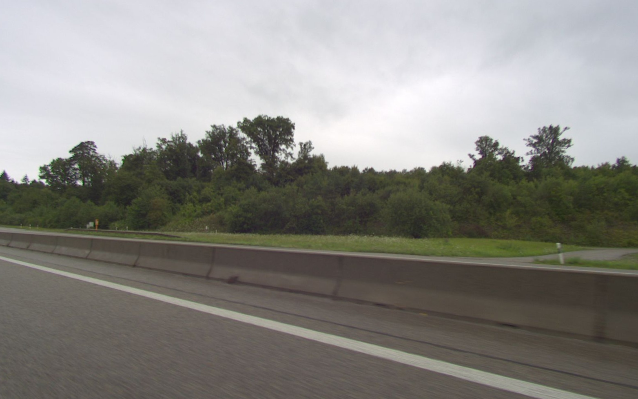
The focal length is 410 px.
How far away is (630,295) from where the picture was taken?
5.00 m

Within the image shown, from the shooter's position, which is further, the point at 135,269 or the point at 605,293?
the point at 135,269

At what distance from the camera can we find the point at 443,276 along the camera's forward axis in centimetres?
646

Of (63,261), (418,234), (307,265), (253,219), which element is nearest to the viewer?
(307,265)

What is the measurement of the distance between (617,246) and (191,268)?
89387 mm

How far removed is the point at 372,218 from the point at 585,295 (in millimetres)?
75483

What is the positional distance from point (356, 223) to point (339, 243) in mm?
42115

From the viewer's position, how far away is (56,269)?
39.1ft

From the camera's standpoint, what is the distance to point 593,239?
78851 millimetres

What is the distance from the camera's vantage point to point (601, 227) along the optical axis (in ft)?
258

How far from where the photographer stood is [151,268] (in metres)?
11.8

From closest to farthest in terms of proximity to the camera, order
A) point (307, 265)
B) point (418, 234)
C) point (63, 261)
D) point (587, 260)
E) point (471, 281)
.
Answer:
point (471, 281) → point (307, 265) → point (63, 261) → point (587, 260) → point (418, 234)

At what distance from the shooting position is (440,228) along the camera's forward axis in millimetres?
50963

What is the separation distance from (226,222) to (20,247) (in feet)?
189

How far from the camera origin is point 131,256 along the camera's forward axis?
42.3 ft

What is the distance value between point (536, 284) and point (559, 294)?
11.1 inches

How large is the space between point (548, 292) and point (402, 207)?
4745 centimetres

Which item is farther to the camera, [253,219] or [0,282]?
[253,219]

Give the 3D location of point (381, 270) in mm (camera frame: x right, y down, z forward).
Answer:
(1076, 1192, 7094)

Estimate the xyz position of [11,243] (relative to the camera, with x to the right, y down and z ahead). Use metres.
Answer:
(-18.06, 2.49, 22.82)

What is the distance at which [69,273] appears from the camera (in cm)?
1111

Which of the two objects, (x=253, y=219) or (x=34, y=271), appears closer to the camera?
(x=34, y=271)

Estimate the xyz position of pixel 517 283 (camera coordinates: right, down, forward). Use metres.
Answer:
(2.75, 1.13, 5.78)
